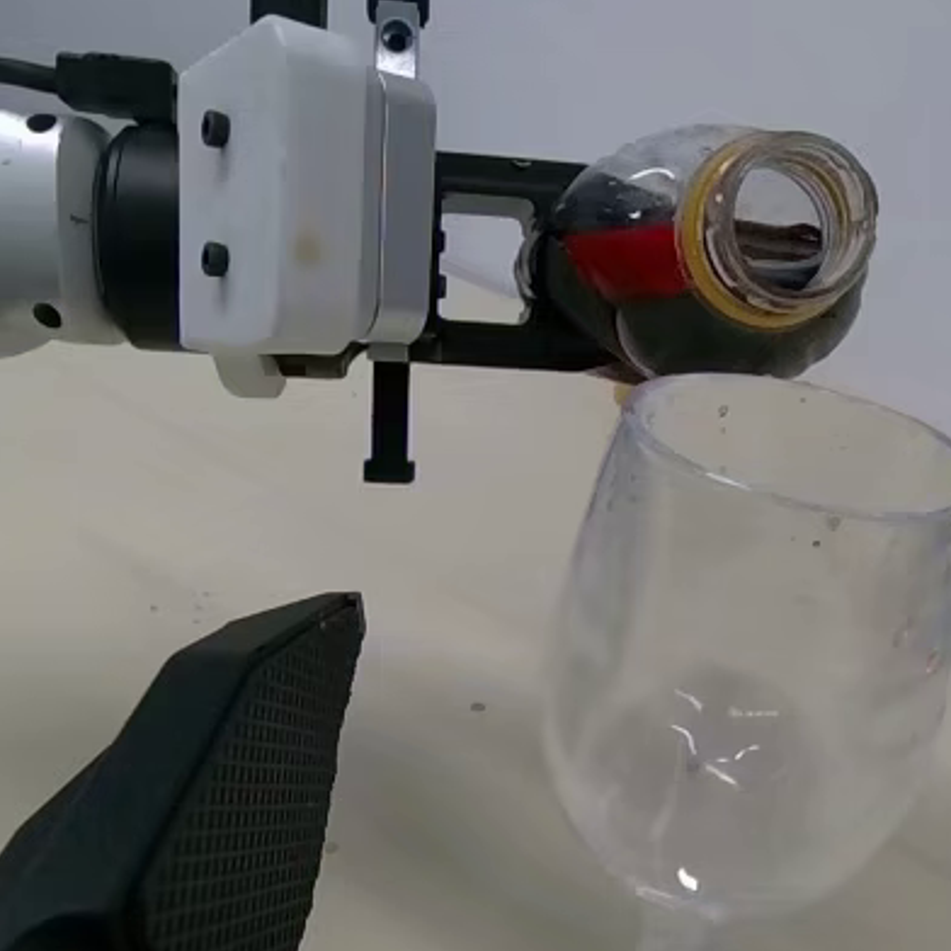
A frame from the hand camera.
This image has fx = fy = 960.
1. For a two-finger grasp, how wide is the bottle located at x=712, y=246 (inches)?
About 1.7 inches across.
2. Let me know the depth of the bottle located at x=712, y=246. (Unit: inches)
The camera is 6.2 inches from the bottle located at x=712, y=246.
